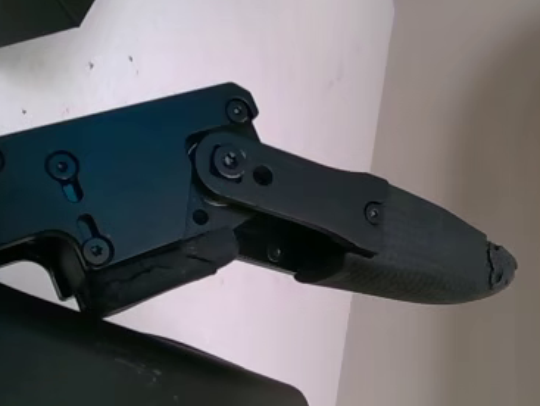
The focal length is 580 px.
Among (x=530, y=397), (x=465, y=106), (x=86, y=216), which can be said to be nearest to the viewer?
(x=86, y=216)

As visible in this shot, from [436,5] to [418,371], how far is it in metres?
0.571

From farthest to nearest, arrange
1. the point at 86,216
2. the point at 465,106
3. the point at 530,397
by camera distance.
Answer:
the point at 465,106 → the point at 530,397 → the point at 86,216

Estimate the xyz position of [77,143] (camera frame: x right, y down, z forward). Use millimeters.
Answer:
(-26, -8, 78)

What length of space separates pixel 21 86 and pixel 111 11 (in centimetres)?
7.4

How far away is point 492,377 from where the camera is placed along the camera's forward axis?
63.6cm

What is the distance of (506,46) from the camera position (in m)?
0.841

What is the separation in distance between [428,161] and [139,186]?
0.762 meters

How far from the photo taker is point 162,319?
1.146 ft

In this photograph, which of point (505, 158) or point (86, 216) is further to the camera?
point (505, 158)

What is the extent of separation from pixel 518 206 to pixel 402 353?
237 millimetres

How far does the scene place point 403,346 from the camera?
68.8 cm

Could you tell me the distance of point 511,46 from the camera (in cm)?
83.8

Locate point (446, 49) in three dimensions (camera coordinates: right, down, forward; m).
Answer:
(0.263, -0.228, 0.878)

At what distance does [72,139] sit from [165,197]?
0.015 meters

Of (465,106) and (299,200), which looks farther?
(465,106)

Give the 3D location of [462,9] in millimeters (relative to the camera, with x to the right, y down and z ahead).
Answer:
(292, -292, 897)

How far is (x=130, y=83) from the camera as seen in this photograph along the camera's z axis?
304 millimetres

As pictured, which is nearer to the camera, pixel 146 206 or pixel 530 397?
pixel 146 206

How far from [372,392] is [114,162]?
2.137 ft

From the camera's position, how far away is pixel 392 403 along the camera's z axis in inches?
25.94

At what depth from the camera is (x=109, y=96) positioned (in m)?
0.289

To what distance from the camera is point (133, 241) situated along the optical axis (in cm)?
7.8
